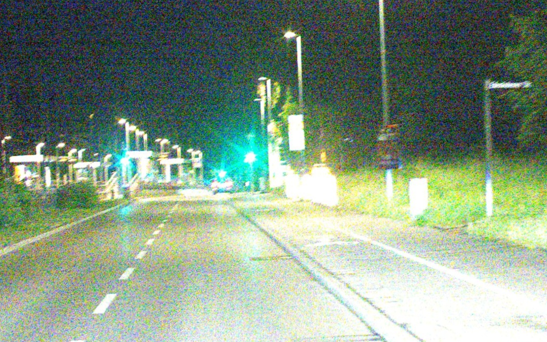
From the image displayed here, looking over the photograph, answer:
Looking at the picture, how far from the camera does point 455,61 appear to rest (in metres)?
77.4

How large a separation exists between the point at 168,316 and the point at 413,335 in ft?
15.5

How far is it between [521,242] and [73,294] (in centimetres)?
860

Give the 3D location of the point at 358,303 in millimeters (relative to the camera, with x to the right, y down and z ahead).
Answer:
(971, 1506, 19071)

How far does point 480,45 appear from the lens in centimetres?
7391

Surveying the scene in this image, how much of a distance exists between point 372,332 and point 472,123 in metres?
58.8

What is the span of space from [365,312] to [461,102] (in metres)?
55.6

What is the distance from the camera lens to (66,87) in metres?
69.8

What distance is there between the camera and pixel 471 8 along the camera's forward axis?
7330 centimetres

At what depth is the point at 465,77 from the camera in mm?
75880

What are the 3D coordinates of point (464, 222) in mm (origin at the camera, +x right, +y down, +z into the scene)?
(4205, 1132, 36589)

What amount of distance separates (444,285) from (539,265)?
3290 millimetres

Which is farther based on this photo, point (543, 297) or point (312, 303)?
point (312, 303)

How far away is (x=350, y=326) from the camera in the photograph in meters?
17.0

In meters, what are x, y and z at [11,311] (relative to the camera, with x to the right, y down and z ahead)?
(-3.14, 1.68, 20.13)

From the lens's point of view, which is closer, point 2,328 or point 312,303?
point 2,328

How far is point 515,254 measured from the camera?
26241mm

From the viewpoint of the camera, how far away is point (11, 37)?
169 feet

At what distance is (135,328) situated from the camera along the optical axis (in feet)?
57.5

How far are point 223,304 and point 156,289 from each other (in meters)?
3.48
